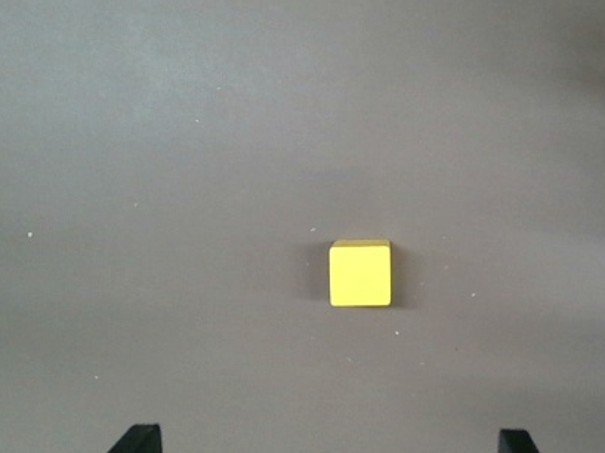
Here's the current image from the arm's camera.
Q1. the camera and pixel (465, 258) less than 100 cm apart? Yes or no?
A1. yes

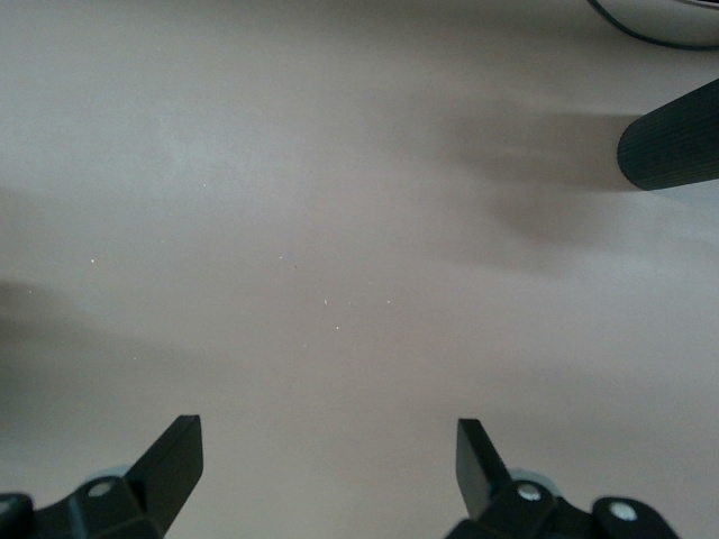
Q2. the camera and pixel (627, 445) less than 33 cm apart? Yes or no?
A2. no

